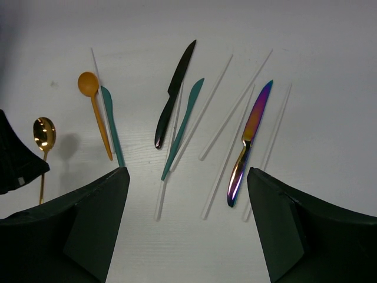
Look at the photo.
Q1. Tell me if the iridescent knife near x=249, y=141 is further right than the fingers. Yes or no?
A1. yes

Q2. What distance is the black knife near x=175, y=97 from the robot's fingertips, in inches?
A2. 10.4 in

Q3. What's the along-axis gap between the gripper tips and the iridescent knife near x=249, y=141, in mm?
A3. 149 mm

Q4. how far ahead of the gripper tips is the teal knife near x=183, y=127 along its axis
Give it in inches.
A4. 7.1 in

